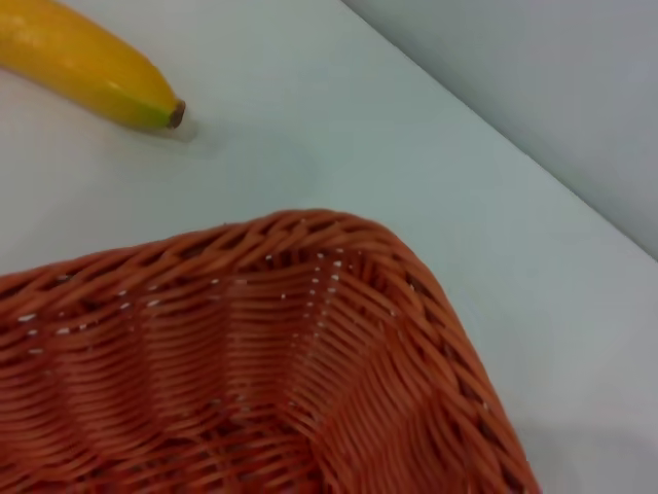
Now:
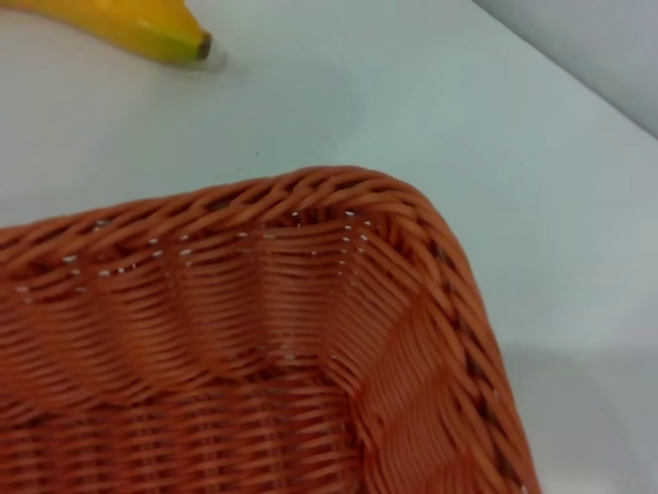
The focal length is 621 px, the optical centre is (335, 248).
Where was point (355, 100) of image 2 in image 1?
[332, 177]
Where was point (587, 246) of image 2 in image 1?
[568, 342]
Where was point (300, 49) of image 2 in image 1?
[277, 123]
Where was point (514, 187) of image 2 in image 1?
[493, 276]
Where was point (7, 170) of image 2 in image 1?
out of view
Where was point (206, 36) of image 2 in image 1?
[179, 104]
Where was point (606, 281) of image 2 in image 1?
[588, 380]
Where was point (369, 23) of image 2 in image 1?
[348, 102]
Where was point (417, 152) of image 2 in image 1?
hidden
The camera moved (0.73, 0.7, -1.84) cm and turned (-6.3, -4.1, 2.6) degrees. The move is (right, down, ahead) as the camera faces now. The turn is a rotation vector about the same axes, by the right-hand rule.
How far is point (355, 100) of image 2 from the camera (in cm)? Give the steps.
Same point in image 1: (332, 177)
Lens distortion: small
Corrected for the turn = (332, 177) rotated by (6.3, 4.1, -2.6) degrees = (372, 106)
Parallax in x = 372 - 355 = 17 px
Pixels from centre = 372 - 335 = 37 px
Depth = (focal length * move right - pixels from centre * move ahead) / parallax = (621 * 0.73 - 37 * (-1.84)) / 17 = (453.33 - (-68.08)) / 17 = 521.41 / 17 = 30.7 cm
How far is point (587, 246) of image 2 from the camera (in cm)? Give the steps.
Same point in image 1: (568, 342)
Lens distortion: small
Corrected for the turn = (568, 342) rotated by (6.3, 4.1, -2.6) degrees = (620, 263)
Parallax in x = 620 - 587 = 33 px
Pixels from centre = 620 - 335 = 285 px
Depth = (focal length * move right - pixels from centre * move ahead) / parallax = (621 * 0.73 - 285 * (-1.84)) / 33 = (453.33 - (-524.4)) / 33 = 977.73 / 33 = 29.6 cm
